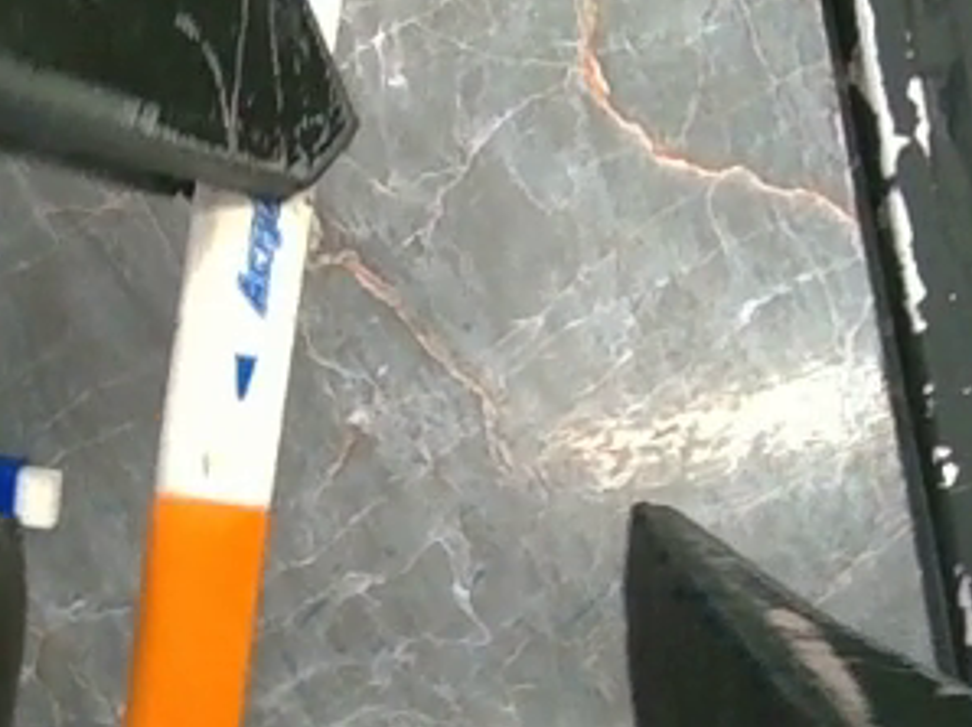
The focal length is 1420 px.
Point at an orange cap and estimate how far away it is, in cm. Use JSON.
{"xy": [207, 555], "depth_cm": 14.2}
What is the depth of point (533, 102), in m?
0.287
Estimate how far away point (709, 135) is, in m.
0.288
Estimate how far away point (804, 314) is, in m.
0.292
